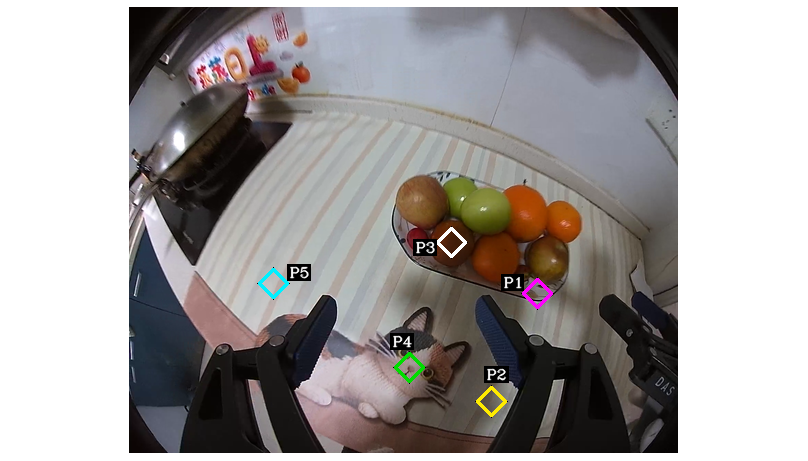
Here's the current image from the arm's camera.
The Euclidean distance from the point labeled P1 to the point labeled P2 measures 15.8 centimeters.
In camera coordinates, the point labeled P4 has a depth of 22.0 centimeters.
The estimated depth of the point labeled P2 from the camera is 19.7 centimeters.
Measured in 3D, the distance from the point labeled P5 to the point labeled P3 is 25.0 centimeters.
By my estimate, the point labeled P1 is 23.7 centimeters from the camera.
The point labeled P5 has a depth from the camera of 25.8 centimeters.
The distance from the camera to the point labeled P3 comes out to 22.7 centimeters.
